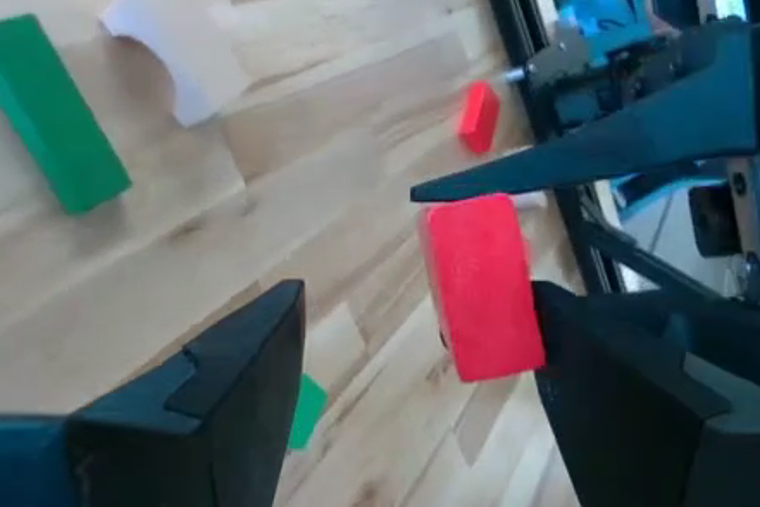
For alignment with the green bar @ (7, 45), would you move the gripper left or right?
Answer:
left
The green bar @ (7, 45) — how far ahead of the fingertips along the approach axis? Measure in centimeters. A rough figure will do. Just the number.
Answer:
12
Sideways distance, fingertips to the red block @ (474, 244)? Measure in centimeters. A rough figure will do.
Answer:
right 1
